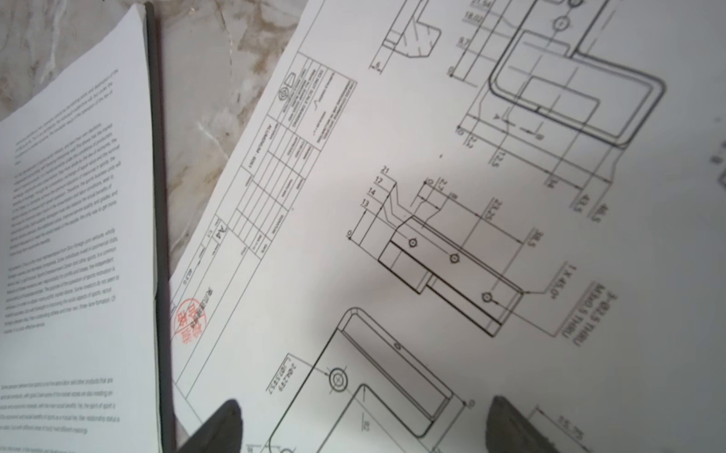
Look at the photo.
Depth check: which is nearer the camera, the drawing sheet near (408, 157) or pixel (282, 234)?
drawing sheet near (408, 157)
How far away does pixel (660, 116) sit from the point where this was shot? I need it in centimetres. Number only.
8.7
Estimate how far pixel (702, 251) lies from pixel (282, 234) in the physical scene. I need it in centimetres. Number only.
13.7
